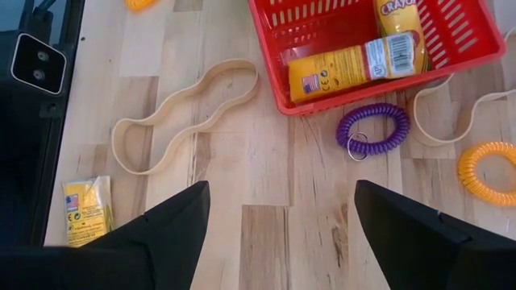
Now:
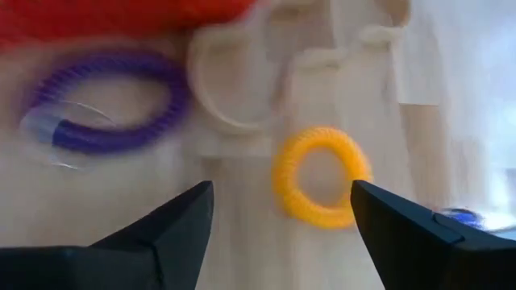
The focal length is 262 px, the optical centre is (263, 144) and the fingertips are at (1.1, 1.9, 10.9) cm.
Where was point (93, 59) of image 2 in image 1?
[359, 111]
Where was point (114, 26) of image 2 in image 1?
[369, 94]
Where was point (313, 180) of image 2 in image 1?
[488, 174]
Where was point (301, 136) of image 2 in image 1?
[479, 147]
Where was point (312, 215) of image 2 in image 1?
[488, 195]
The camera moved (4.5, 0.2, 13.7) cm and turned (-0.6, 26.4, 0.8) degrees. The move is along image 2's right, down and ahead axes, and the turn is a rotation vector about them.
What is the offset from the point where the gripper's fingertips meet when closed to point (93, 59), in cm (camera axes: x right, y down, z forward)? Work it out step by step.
In image 1: (359, 111)
Lens distortion: small
Corrected for the turn = (359, 111) rotated by (0.6, -26.4, -0.8) degrees = (234, 110)
Parallax in x = 234 − 93 = 141 px
Pixels from centre = 234 − 263 = -29 px
Depth = (focal length × move right − pixels from centre × move ahead) / parallax = (262 × 4.5 − (-29) × 13.7) / 141 = (1179 − (-397.3)) / 141 = 1576.3 / 141 = 11.2 cm
Right of the camera = (x − centre x) × depth / focal length = (93 − 263) × 11.2 / 262 = -7.3 cm
Down from the camera = (y − centre y) × depth / focal length = (59 − 144) × 11.2 / 262 = -3.6 cm
From the fingertips = (right, down, depth) − fingertips = (-7.3, -3.6, 11.2) − (1.1, 1.9, 10.9) = (-8.4, -5.5, 0.3) cm
Would closing now pinch that exact spot? no
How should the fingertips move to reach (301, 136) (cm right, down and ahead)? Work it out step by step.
In image 1: (479, 147)
Lens distortion: small, but the parallax is too slight for a reliable depth
Depth ≈ 13.1 cm
Right of the camera = (x − centre x) × depth / focal length = (301 − 263) × 13.1 / 262 = 1.9 cm
Down from the camera = (y − centre y) × depth / focal length = (136 − 144) × 13.1 / 262 = -0.4 cm
From the fingertips = (right, down, depth) − fingertips = (1.9, -0.4, 13.1) − (1.1, 1.9, 10.9) = (0.8, -2.3, 2.2) cm
Would closing now pinch that exact spot? no
